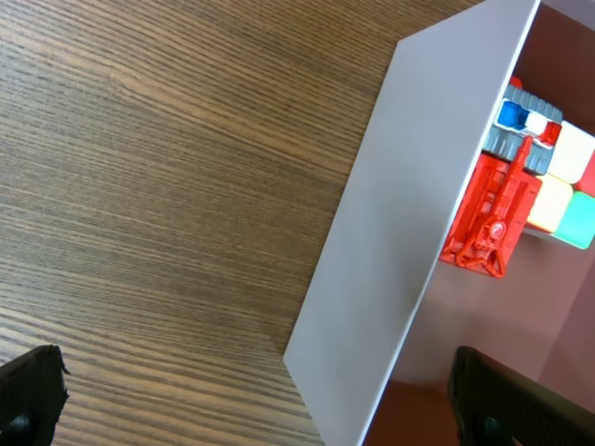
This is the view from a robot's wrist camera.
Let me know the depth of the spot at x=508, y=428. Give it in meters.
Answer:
about 0.078 metres
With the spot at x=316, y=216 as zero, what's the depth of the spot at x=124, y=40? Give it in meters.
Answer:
about -0.044 metres
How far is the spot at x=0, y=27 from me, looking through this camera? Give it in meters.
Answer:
about 0.169 metres
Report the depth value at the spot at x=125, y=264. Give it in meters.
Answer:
about 0.204 metres
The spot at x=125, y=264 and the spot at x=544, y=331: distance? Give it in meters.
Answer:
about 0.278 metres
